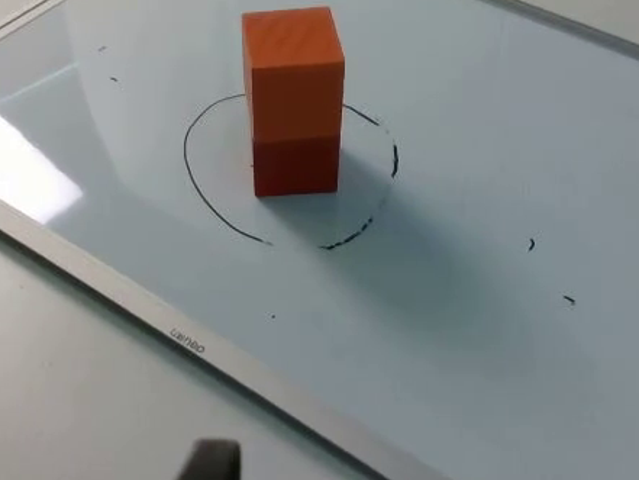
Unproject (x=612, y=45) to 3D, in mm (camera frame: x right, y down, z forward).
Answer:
(210, -139, 657)

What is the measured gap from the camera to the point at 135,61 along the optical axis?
622 mm

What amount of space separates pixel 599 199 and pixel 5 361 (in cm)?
35.4

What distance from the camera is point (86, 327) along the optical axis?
0.468 metres

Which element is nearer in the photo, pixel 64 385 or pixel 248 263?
pixel 64 385

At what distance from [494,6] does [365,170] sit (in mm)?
217

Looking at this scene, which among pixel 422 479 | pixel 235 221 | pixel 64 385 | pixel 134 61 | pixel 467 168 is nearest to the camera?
pixel 422 479

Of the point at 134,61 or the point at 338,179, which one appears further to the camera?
the point at 134,61

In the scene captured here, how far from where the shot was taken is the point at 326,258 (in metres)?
0.501

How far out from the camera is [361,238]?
20.16 inches

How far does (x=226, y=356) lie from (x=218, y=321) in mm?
24

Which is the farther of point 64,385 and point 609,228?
point 609,228

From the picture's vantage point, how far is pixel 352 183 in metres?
0.542

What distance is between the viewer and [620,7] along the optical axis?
2.294 feet

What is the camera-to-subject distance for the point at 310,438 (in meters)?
0.428

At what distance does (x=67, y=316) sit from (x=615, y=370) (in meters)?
0.288

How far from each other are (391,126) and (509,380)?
7.86 inches

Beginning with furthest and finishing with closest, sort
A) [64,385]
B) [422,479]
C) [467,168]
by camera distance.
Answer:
[467,168] > [64,385] > [422,479]

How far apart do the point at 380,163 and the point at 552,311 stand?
5.62 inches

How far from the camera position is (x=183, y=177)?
541 millimetres

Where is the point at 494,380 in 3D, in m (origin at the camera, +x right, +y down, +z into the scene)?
(0.089, 0.071, 0.451)

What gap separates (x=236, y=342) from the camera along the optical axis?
45.9cm

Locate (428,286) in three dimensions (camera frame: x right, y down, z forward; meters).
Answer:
(0.060, 0.026, 0.490)
